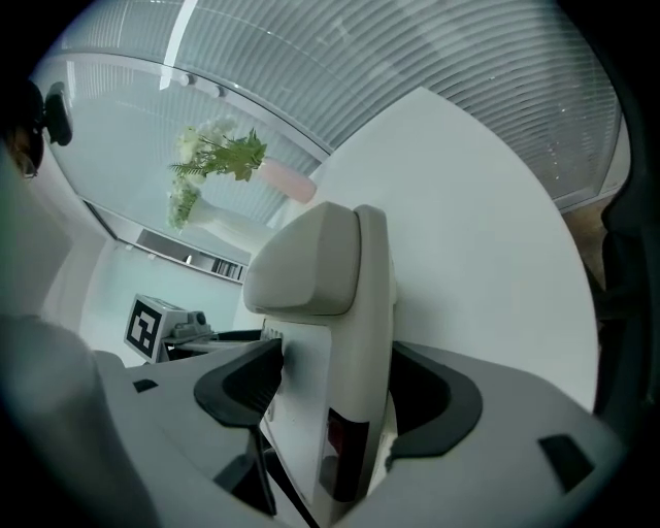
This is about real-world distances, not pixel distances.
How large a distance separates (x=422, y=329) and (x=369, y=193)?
153mm

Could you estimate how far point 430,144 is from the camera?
119 mm

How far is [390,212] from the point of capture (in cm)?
14.2

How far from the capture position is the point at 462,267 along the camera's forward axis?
81 mm

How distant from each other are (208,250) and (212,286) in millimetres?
972

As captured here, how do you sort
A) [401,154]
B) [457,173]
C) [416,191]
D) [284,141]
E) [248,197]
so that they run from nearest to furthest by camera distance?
[457,173] < [416,191] < [401,154] < [284,141] < [248,197]

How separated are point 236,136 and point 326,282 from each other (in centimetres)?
45.4

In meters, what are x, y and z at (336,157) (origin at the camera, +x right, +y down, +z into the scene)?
(0.013, -0.214, 0.282)

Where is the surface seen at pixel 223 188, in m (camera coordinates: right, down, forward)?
(-0.375, -0.261, 0.454)

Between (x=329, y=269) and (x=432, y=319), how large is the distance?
78mm

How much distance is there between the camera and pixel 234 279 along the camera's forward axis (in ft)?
5.93

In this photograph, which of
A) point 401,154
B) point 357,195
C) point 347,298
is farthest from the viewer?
point 357,195

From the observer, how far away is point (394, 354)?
79 millimetres

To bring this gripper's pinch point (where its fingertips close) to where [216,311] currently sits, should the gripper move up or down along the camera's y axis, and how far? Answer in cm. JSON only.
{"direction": "down", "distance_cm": 53.2}

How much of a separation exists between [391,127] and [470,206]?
183 millimetres

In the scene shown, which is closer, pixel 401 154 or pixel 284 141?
pixel 401 154

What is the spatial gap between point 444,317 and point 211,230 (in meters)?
0.45

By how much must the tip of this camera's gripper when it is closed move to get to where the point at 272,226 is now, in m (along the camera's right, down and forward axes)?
(-0.183, -0.172, 0.384)

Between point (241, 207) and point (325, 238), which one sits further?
point (241, 207)

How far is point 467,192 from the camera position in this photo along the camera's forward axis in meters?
0.09

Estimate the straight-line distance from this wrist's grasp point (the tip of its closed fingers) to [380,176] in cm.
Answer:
18.0

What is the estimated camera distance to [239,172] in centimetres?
25.9

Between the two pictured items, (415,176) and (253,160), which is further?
(253,160)

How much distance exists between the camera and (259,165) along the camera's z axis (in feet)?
0.83

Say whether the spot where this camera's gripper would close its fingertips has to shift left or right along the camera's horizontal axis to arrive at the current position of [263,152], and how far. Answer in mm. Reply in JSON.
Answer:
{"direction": "left", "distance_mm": 119}

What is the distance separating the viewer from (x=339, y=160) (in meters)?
0.27

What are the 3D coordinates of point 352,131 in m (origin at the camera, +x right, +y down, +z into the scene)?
(0.053, -0.314, 0.307)
